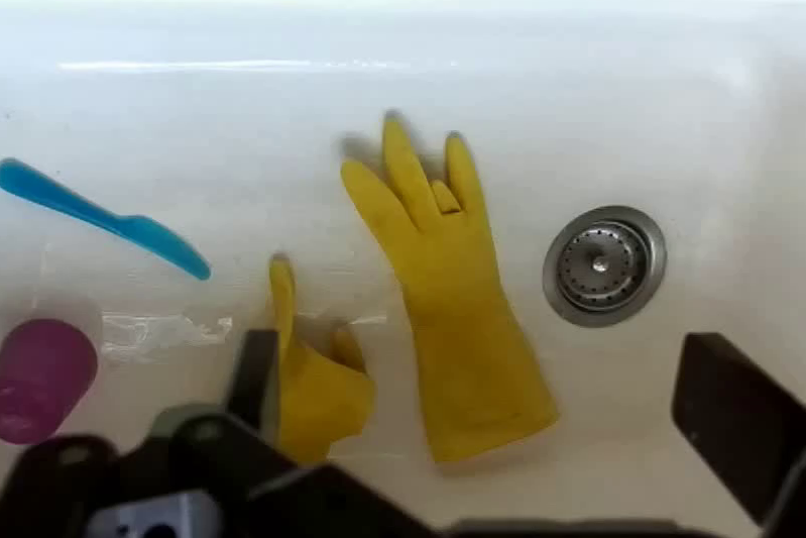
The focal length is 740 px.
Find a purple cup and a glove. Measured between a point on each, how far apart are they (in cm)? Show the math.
Purple cup: at (44, 364), depth ≈ 54.2 cm
Glove: at (484, 393), depth ≈ 64.2 cm
Gap across the image ≈ 34.4 cm
Depth gap = 64.2 − 54.2 = 10.0 cm
Distance = √(gap across the image² + depth gap²) = √(34.4² + 10.0²) = 35.8 cm
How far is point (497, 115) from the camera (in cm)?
57.5
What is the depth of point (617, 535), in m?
0.09
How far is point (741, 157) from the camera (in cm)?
61.0
